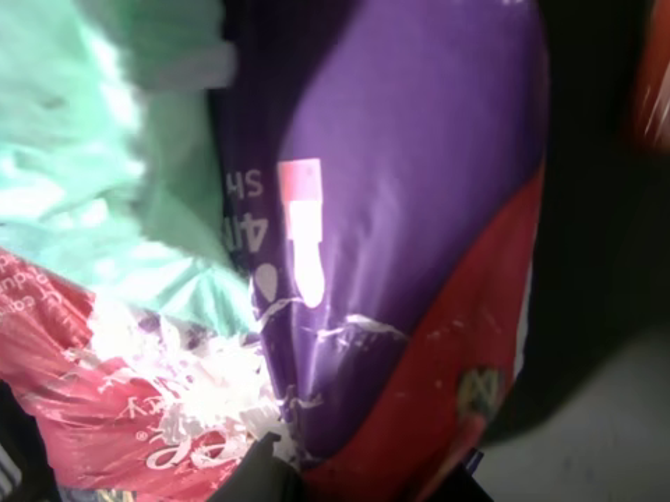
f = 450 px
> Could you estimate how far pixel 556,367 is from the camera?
Around 11.3 cm.
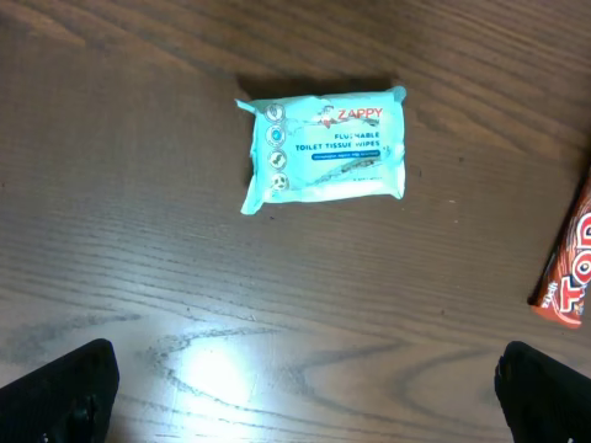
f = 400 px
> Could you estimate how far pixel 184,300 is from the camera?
Around 30.5 cm.
